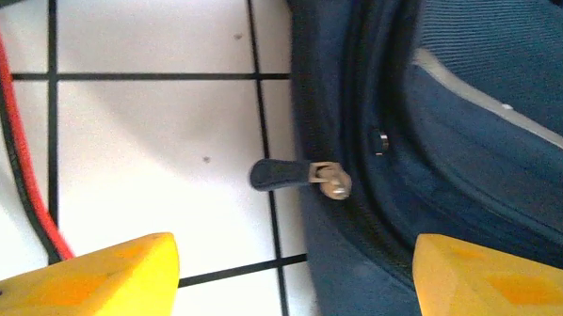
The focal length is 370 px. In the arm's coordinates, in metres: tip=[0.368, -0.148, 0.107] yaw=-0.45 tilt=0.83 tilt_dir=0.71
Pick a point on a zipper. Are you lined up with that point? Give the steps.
Zipper: pixel (270, 175)
Going straight down, the gripper lands at: (211, 237)
Offset right in the picture ≈ 0.013 m
Offset up in the picture ≈ 0.026 m
Picture right, in the arm's axes = (cos(yaw), sin(yaw)) = (cos(-0.45), sin(-0.45)) = (0.900, -0.435)
Picture up, in the arm's axes = (-sin(yaw), cos(yaw)) = (0.435, 0.900)
Move = offset right · picture right + offset up · picture up = 0.013 · (0.900, -0.435) + 0.026 · (0.435, 0.900) = (0.023, 0.018) m
Target = tip + move = (0.368, -0.148) + (0.023, 0.018) = (0.391, -0.130) m
Length of the move = √(0.023² + 0.018²) = 0.029 m
Lined up (within 0.02 m)? 0.029 ≥ 0.02, so no
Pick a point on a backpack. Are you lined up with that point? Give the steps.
Backpack: pixel (440, 2)
Going straight down, the gripper lands at: (211, 237)
Offset right in the picture ≈ 0.095 m
Offset up in the picture ≈ 0.116 m
Picture right, in the arm's axes = (cos(yaw), sin(yaw)) = (cos(-0.45), sin(-0.45)) = (0.900, -0.435)
Picture up, in the arm's axes = (-sin(yaw), cos(yaw)) = (0.435, 0.900)
Move = offset right · picture right + offset up · picture up = 0.095 · (0.900, -0.435) + 0.116 · (0.435, 0.900) = (0.136, 0.063) m
Target = tip + move = (0.368, -0.148) + (0.136, 0.063) = (0.504, -0.085) m
Length of the move = √(0.136² + 0.063²) = 0.150 m
Lined up (within 0.02 m)? 0.150 ≥ 0.02, so no
